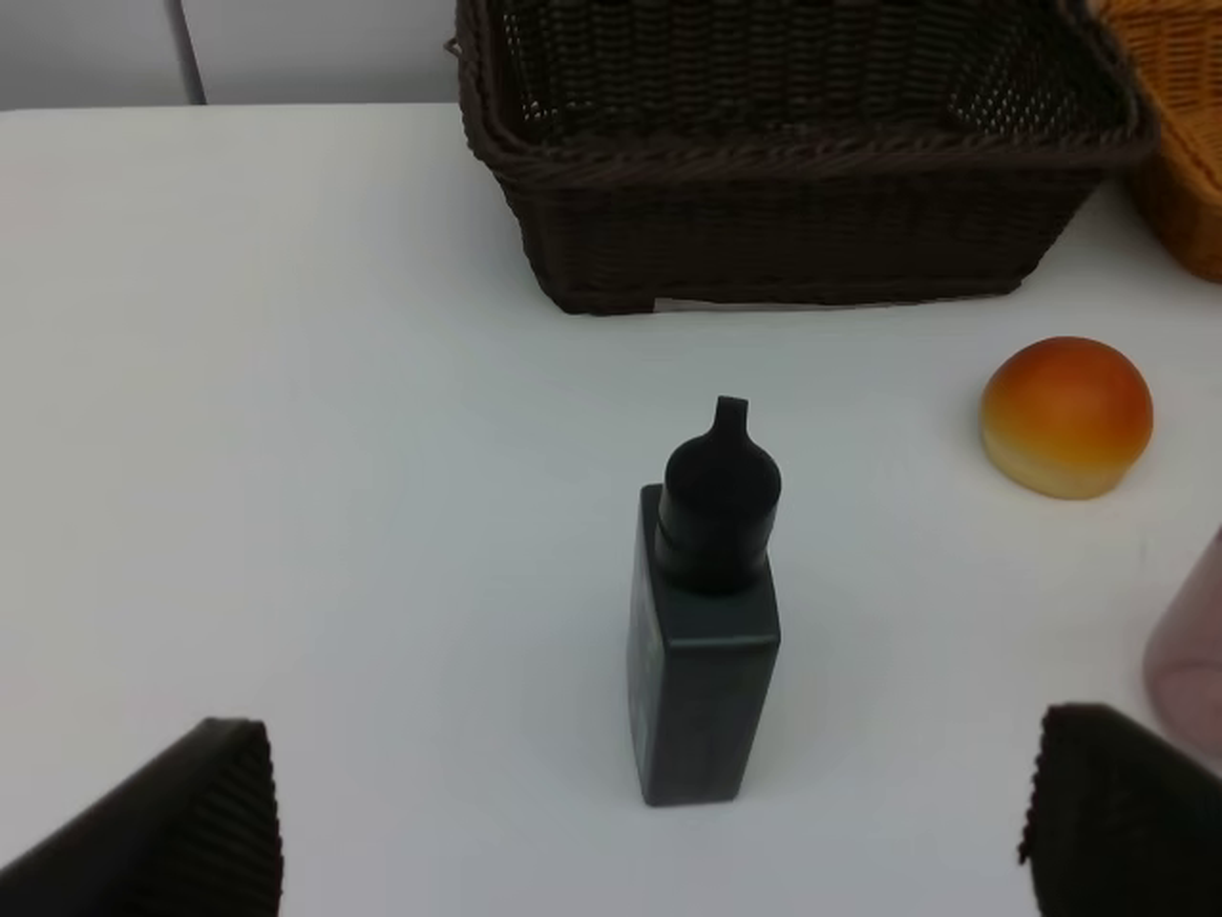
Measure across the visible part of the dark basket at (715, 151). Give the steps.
True size ≈ 26.8 cm
Opposite edges: (480, 156), (1142, 156)
Apparent size = 1142 - 480 = 662 px
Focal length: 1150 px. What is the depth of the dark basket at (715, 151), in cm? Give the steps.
Distance = focal length * true size / apparent size = 1150 * 26.8 / 662 = 46.6 cm
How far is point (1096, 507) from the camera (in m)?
0.478
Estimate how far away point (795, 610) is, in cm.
43.8
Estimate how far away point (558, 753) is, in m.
0.396
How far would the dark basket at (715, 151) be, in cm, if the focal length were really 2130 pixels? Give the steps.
Distance = focal length * true size / apparent size = 2130 * 26.8 / 662 = 86.2 cm
